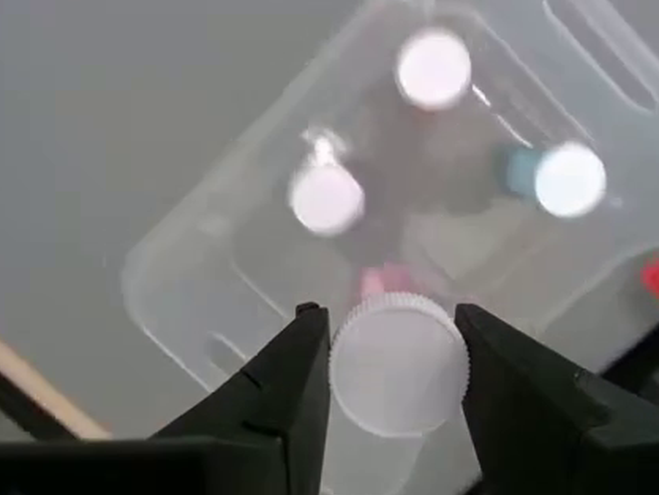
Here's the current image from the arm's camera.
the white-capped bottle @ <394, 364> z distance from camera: 0.086 m
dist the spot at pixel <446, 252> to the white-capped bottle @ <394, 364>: 0.185 m
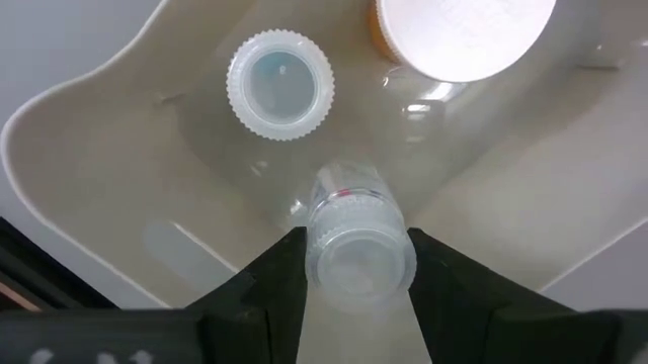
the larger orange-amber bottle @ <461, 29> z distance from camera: 0.091 m
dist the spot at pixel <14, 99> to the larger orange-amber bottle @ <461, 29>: 0.205 m
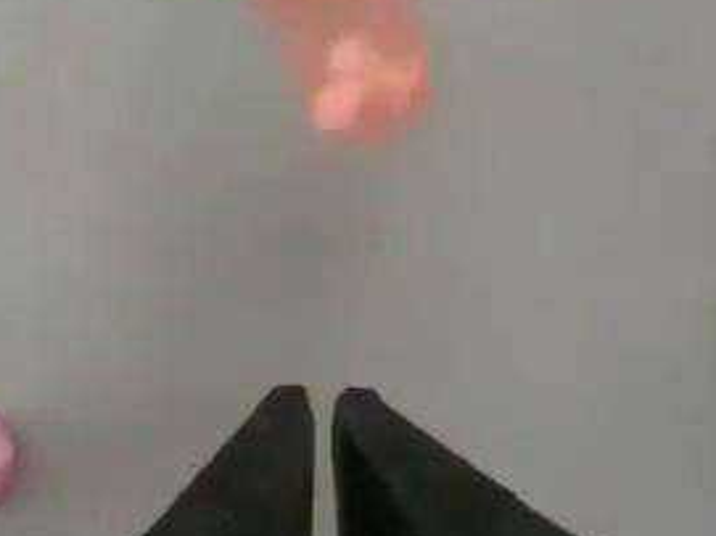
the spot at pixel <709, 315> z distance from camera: 0.202 m
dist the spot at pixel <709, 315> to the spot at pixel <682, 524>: 0.046 m
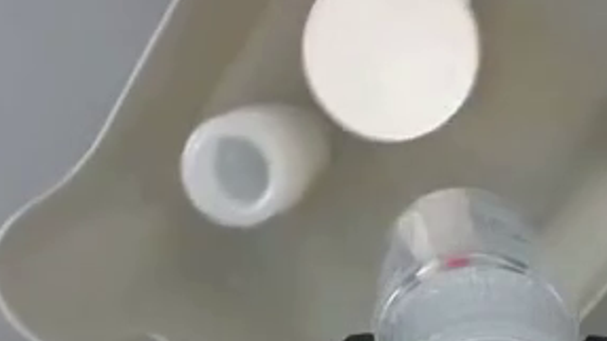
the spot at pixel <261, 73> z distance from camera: 0.263 m
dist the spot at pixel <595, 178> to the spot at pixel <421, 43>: 0.099 m
